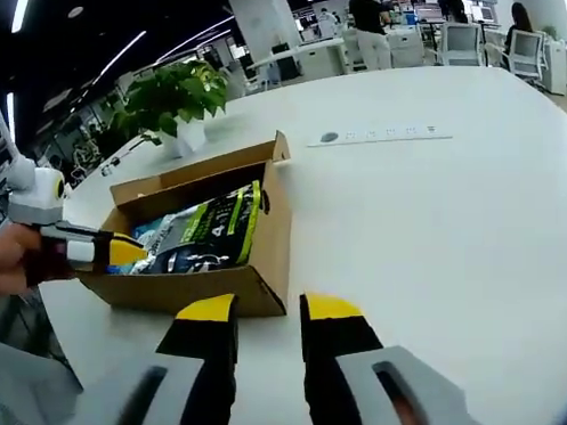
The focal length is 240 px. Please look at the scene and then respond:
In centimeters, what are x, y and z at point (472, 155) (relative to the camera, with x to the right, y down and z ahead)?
(30.7, -8.2, 29.0)

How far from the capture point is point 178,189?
319 mm

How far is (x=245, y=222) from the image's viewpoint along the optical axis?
0.775 ft

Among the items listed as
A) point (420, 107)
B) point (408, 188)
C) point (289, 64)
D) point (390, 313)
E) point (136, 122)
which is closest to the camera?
point (390, 313)

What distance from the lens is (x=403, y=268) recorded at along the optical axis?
0.22 metres

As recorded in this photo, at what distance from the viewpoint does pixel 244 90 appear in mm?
4058

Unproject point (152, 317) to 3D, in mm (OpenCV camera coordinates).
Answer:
(-169, 144, 263)

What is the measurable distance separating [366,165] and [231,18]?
6163 millimetres

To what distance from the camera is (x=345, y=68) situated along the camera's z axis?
277.5 centimetres

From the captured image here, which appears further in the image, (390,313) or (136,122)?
(136,122)

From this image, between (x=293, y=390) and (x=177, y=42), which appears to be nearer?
(x=293, y=390)

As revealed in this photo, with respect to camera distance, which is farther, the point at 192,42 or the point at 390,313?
the point at 192,42

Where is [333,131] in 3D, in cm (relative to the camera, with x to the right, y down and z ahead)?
(11.0, -17.2, 48.9)

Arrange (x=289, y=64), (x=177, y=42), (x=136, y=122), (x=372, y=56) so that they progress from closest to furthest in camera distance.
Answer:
(x=136, y=122), (x=372, y=56), (x=289, y=64), (x=177, y=42)

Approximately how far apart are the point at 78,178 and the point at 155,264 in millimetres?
5673

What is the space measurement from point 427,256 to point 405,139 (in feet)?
0.83

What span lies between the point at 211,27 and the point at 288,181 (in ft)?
20.66

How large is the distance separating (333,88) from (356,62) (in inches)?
89.52

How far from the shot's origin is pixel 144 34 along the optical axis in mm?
3691

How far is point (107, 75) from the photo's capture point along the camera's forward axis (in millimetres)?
4173

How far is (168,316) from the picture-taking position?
0.26 m

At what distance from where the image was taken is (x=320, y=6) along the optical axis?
4391 mm

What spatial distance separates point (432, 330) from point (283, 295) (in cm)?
14.7
